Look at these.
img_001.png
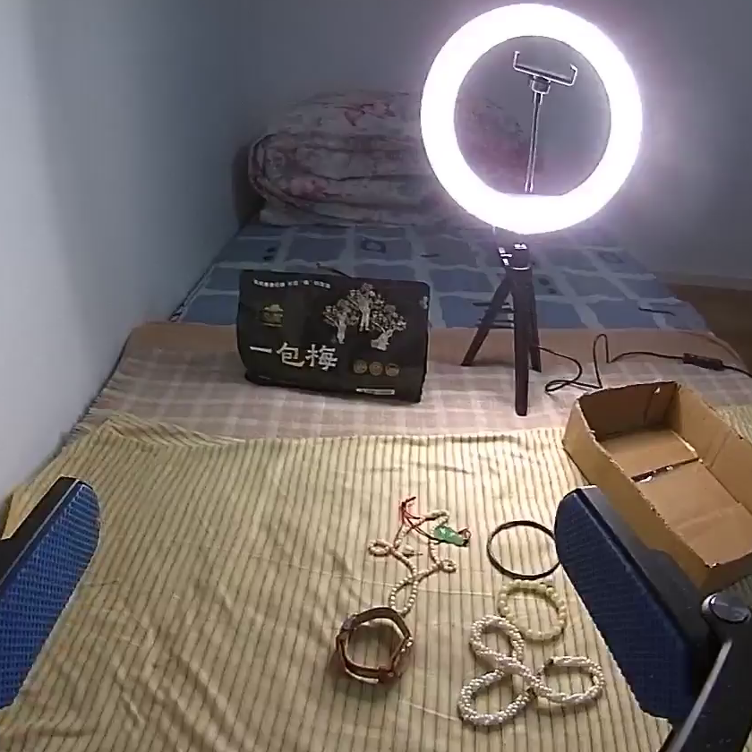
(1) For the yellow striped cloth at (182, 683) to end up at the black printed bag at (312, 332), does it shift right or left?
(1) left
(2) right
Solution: 2
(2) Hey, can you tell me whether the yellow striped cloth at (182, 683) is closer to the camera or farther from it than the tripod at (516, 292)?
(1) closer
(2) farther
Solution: 1
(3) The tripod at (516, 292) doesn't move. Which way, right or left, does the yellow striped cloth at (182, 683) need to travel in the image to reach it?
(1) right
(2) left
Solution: 1
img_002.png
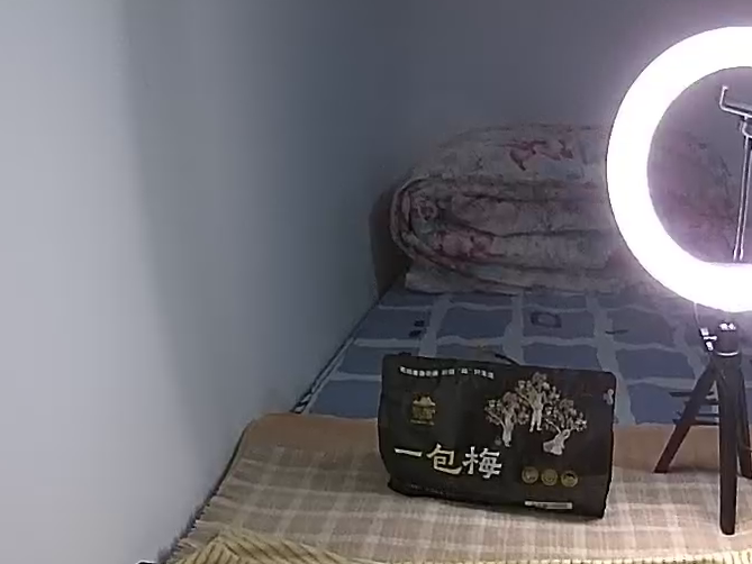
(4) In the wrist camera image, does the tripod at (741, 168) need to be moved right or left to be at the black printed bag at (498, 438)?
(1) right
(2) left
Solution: 2
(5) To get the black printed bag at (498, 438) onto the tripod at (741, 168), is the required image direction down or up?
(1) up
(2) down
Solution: 1
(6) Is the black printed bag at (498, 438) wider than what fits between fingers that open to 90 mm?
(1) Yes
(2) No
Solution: 1
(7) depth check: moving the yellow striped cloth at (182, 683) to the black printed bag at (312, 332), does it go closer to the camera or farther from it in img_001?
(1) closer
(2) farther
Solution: 2
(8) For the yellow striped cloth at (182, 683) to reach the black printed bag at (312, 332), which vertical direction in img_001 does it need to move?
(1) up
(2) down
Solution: 1
